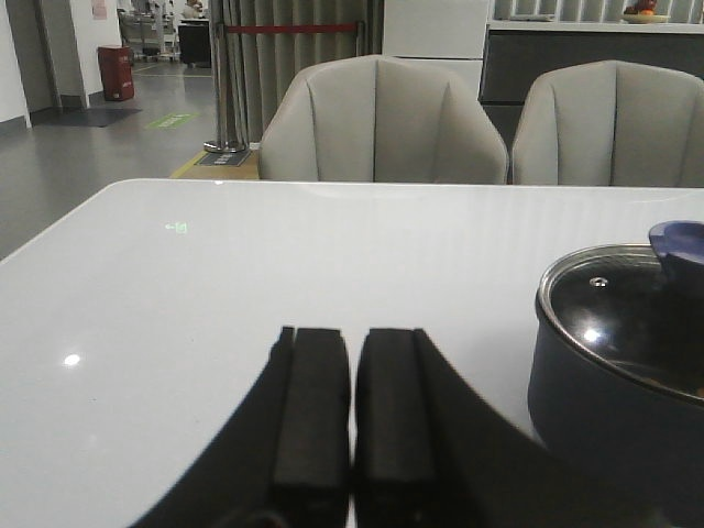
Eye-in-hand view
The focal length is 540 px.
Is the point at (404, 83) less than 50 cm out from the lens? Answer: no
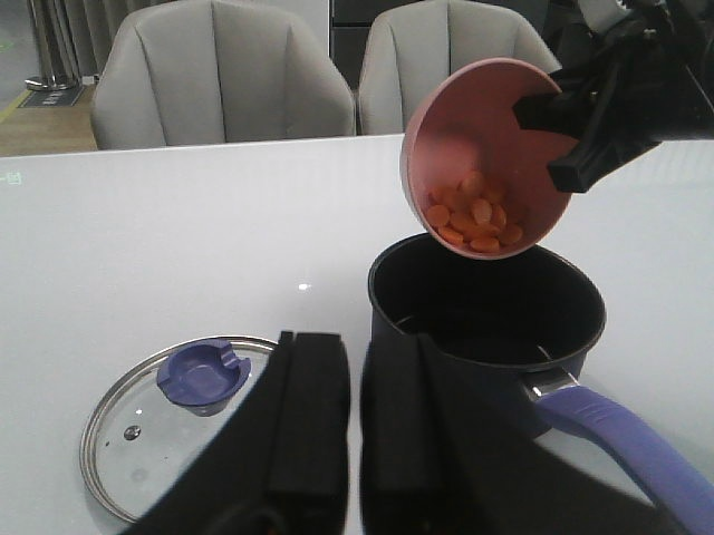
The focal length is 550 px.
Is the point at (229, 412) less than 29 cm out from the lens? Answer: no
